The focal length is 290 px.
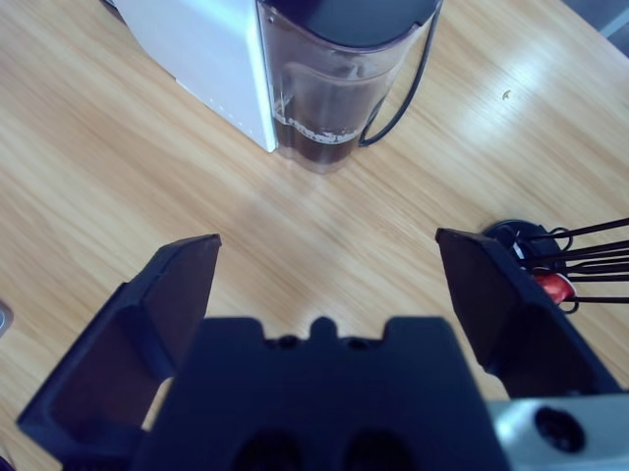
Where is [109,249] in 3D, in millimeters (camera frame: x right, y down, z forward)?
(-201, 0, 274)

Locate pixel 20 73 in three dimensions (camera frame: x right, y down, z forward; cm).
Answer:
(-31.4, -18.4, 28.5)

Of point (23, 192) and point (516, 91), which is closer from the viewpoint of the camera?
point (23, 192)

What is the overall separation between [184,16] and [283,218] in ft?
0.558

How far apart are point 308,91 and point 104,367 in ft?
0.570

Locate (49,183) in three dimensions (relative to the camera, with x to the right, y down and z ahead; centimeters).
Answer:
(-26.3, -6.4, 27.5)

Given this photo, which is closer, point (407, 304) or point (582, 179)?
point (407, 304)

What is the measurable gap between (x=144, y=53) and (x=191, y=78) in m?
0.089

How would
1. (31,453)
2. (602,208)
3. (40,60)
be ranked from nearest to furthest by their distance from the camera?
(31,453) < (40,60) < (602,208)

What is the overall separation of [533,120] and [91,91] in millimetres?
486

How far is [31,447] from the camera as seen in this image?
244 millimetres

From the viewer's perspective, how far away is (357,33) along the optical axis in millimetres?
141

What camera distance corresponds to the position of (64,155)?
28.0cm

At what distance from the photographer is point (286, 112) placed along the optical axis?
8.62 inches

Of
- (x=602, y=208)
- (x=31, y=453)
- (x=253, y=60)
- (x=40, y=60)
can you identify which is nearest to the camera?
(x=253, y=60)

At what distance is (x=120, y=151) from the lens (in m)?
0.286

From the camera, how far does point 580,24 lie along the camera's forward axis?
0.371 m

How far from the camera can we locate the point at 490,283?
0.090 m

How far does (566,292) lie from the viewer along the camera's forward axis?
0.781ft

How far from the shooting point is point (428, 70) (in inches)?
13.20

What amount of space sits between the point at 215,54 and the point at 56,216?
22.1 cm

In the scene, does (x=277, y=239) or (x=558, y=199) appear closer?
(x=277, y=239)

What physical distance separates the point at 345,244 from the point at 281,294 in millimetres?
82
